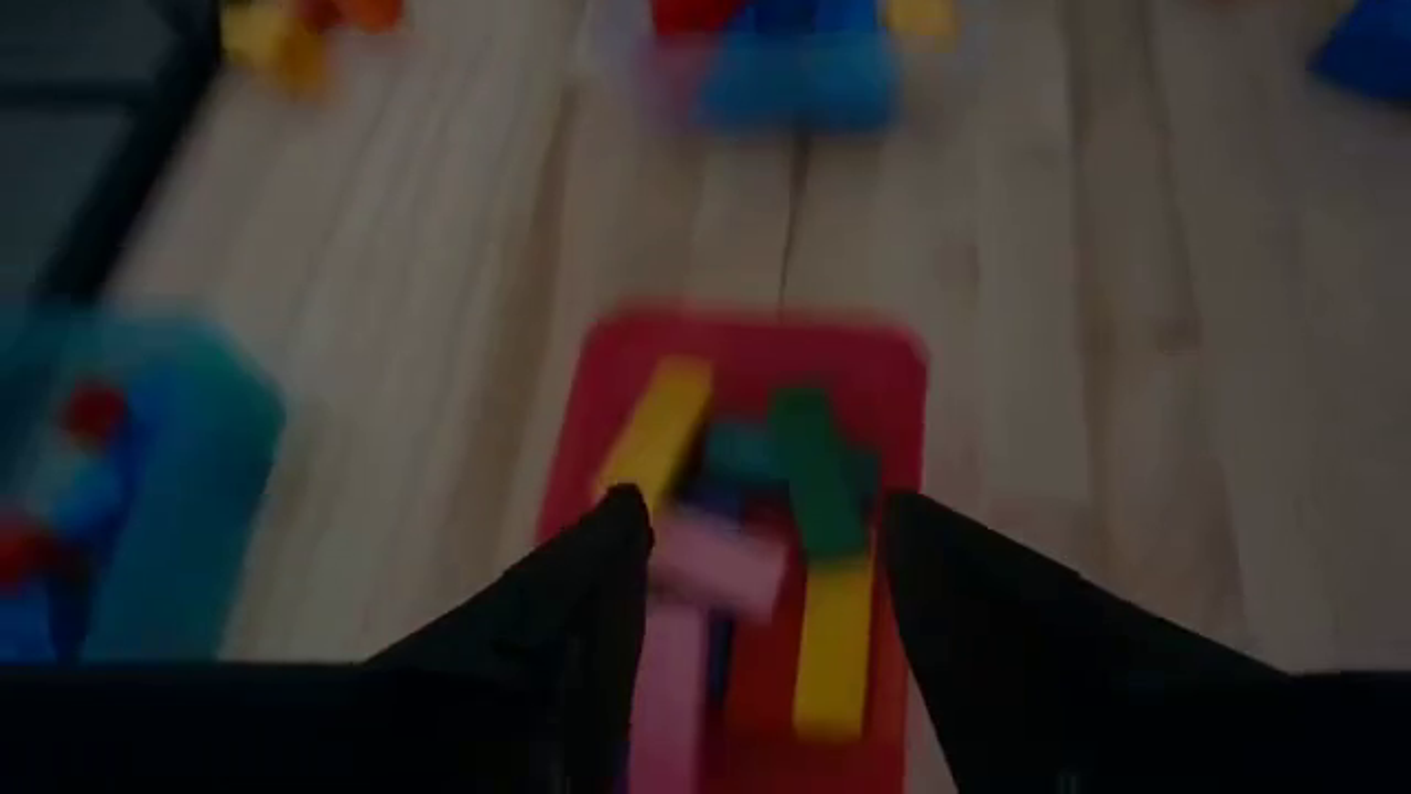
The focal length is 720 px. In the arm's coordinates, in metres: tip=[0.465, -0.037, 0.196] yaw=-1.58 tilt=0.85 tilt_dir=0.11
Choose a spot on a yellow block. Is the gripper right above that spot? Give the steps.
Yellow block: pixel (830, 687)
Spot straight below the gripper: (803, 677)
Offset right in the picture ≈ 0.010 m
Offset up in the picture ≈ -0.003 m
Picture right, in the arm's axes = (cos(yaw), sin(yaw)) = (cos(-1.58), sin(-1.58)) = (-0.009, -1.000)
Picture up, in the arm's axes = (-sin(yaw), cos(yaw)) = (1.000, -0.009)
Move = offset right × picture right + offset up × picture up = 0.010 × (-0.009, -1.000) + (-0.003) × (1.000, -0.009) = (-0.003, -0.010) m
Target = tip + move = (0.465, -0.037) + (-0.003, -0.010) = (0.462, -0.047) m
Distance to move = √((-0.003)² + (-0.010)²) = 0.010 m
Lined up (within 0.02 m)? 0.010 < 0.02, so yes
